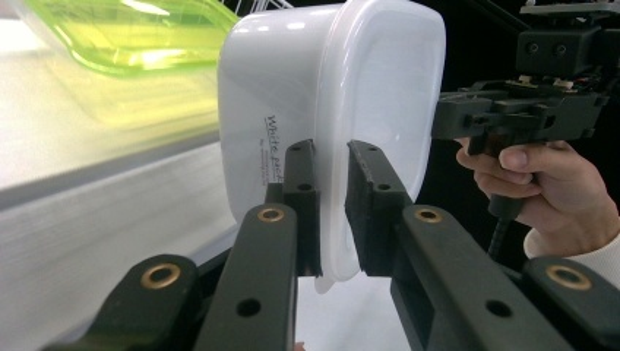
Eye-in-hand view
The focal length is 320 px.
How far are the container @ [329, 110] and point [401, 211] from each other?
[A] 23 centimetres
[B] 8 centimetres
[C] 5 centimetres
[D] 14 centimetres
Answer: C
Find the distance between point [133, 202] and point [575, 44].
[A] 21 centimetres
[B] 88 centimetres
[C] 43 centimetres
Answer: C
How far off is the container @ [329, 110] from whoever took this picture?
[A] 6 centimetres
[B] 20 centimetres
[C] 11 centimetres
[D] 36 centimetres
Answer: C
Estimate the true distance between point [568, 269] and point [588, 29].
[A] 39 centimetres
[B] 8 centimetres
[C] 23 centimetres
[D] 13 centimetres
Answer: C
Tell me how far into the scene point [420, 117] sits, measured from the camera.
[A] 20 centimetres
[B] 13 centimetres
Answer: A
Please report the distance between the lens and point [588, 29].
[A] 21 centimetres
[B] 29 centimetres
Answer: A
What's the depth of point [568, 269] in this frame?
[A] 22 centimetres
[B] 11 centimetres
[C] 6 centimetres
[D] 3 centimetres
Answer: C
